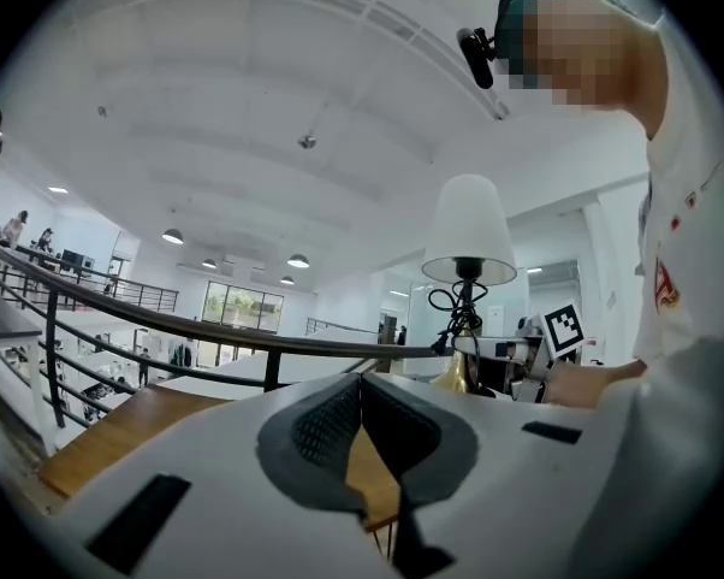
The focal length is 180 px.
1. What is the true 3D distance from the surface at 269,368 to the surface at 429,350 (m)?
~1.02 m
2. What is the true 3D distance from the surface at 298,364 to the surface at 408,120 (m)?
~3.50 m
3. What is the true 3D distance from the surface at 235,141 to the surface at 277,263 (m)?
~4.71 m
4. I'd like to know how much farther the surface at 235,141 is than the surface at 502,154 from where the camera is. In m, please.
~0.84 m
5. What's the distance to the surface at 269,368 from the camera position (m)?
~0.75 m
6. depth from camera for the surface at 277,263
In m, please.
~6.46 m
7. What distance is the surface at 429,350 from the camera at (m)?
~1.20 m
